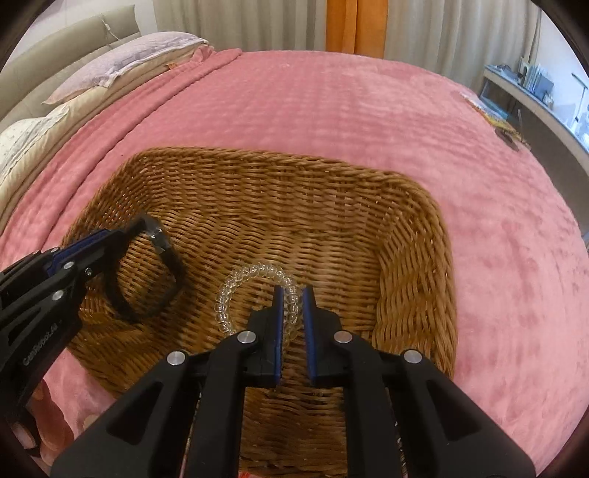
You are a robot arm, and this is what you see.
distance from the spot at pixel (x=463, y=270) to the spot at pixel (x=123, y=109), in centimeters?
About 79.3 cm.
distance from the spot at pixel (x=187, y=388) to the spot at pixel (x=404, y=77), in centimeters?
About 87.8 cm.
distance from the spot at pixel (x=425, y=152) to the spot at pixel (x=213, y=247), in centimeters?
About 30.1 cm.
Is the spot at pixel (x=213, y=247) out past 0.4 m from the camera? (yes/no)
No.
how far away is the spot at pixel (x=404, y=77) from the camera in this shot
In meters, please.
About 0.555 m.
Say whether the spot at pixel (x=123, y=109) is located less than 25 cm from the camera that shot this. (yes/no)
No.
